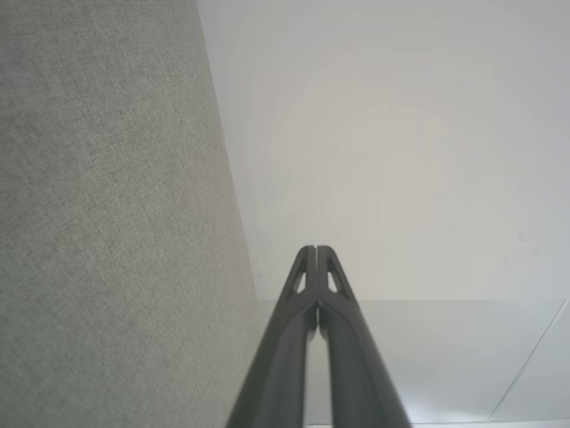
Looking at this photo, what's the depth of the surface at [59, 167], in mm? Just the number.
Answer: 152
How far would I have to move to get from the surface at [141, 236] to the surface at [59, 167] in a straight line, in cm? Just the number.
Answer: 7.3
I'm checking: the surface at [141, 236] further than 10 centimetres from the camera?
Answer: yes
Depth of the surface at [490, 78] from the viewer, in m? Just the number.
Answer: 0.452
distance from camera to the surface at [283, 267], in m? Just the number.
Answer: 0.791
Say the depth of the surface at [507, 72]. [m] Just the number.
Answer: 0.437
